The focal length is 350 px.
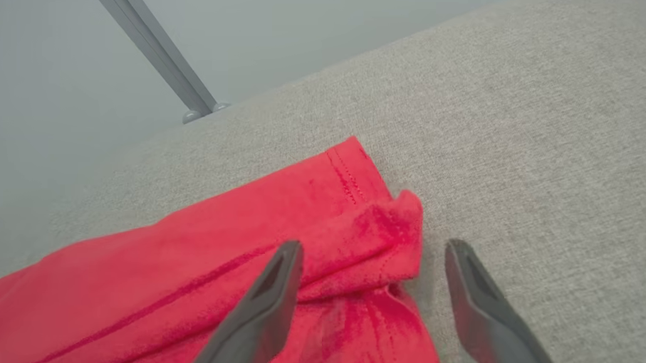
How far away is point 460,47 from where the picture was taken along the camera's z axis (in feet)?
0.793

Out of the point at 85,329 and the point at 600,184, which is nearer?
the point at 600,184

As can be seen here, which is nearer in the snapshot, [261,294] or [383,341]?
[261,294]

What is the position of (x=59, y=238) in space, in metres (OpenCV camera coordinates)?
(-0.176, 0.039, 0.251)

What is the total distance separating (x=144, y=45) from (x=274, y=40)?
195mm

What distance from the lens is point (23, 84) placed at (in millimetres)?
606

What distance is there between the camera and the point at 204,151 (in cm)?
26.3

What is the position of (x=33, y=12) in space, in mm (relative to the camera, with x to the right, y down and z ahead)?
(-396, -231, 540)

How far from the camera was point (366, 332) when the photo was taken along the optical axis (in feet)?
0.380

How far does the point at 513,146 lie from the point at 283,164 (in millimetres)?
125

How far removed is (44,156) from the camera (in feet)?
2.285

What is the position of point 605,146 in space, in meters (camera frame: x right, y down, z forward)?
(0.121, -0.016, 0.138)

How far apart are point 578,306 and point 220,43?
0.570 meters

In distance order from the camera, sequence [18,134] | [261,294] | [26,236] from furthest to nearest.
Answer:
1. [18,134]
2. [26,236]
3. [261,294]

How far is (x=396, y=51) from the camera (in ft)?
0.913

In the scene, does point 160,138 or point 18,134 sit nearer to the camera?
point 160,138

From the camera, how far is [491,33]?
0.791 ft

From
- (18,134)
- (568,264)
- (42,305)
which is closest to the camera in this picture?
(568,264)

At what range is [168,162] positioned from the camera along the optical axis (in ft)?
0.896

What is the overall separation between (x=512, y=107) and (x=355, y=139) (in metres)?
0.084

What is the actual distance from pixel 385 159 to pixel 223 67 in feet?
1.551

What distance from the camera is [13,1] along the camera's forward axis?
53.0cm

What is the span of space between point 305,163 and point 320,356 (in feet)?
0.328
